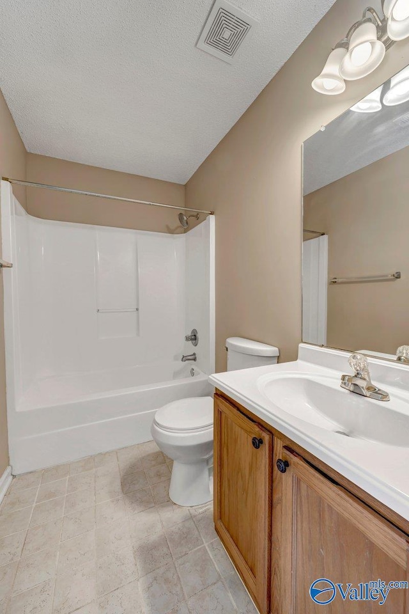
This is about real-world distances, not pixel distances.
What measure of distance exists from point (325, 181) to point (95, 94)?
1.56 m

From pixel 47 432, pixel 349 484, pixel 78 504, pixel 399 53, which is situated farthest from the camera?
pixel 47 432

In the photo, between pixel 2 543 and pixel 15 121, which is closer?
pixel 2 543

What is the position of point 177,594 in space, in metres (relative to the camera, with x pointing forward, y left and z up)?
(0.94, 0.10, -1.10)

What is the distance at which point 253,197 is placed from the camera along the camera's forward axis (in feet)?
5.41

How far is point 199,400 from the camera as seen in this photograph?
159cm

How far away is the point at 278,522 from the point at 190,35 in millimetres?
2066

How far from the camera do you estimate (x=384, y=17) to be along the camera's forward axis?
0.89 metres

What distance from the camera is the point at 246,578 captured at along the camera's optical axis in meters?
0.87

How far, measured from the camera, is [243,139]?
175cm

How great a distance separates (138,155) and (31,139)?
85cm

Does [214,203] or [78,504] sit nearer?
[78,504]

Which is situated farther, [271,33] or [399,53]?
[271,33]

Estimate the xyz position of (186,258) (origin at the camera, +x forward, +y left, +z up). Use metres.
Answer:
(2.80, 0.20, 0.56)

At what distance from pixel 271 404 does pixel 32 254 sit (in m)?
2.41

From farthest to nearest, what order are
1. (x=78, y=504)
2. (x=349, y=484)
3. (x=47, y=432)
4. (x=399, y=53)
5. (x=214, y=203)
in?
(x=214, y=203)
(x=47, y=432)
(x=78, y=504)
(x=399, y=53)
(x=349, y=484)

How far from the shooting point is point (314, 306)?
3.98ft

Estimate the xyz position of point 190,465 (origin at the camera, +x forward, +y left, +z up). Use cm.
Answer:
(136, 8, -88)

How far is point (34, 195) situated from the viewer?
225 centimetres

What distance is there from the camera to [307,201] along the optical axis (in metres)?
1.24

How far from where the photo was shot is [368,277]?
3.20 ft

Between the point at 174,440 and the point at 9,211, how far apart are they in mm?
1732

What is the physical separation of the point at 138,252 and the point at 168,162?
932 millimetres
